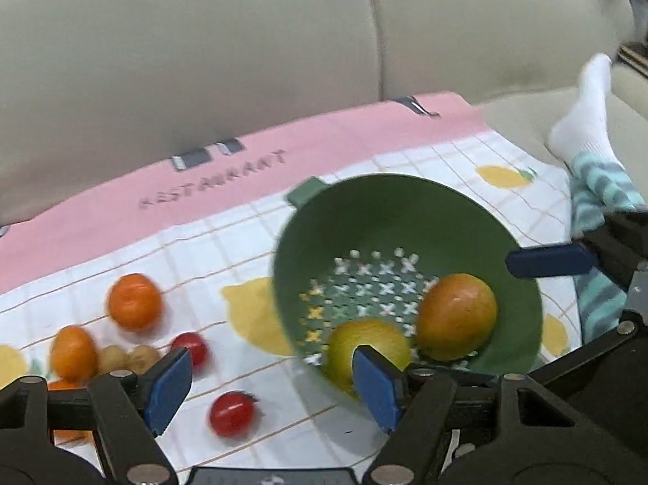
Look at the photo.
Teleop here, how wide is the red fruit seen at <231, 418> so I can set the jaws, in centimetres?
approximately 3 centimetres

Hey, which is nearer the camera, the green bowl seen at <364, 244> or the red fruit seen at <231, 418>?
the red fruit

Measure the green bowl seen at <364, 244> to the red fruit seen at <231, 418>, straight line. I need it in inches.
approximately 7 inches

